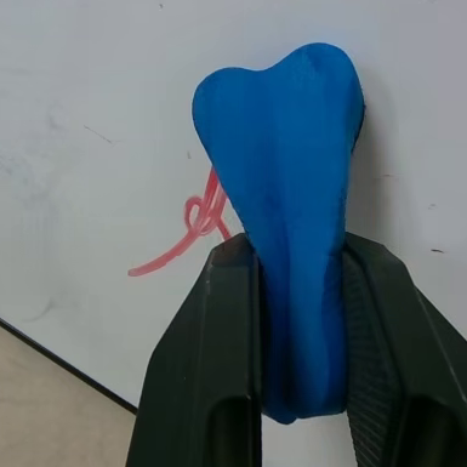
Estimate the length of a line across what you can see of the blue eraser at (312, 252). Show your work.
Physical size ≈ 6.0 cm
Opposite edges: (268, 68), (345, 386)
Apparent size = √((345 - 268)² + (386 - 68)²) = 327 px
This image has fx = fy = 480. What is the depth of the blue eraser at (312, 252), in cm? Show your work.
Depth = focal length · physical size / apparent size = 480 · 6.0 / 327 = 8.8 cm
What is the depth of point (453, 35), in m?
0.095
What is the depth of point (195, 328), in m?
0.069
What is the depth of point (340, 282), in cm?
8.3
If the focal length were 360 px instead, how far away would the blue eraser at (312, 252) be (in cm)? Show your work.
Depth = focal length · physical size / apparent size = 360 · 6.0 / 327 = 6.6 cm
